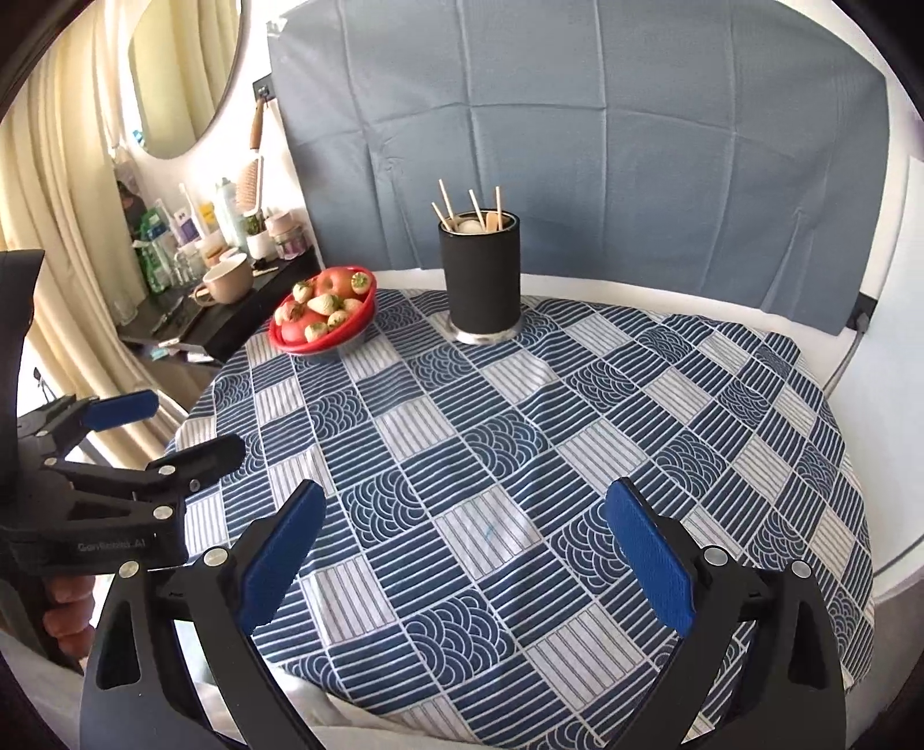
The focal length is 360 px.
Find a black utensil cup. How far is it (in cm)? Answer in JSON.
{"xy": [479, 264], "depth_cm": 42.4}
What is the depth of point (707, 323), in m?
0.480
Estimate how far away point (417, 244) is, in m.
0.640
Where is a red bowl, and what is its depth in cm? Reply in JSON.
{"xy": [361, 318], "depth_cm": 45.9}
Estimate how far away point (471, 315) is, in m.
0.480
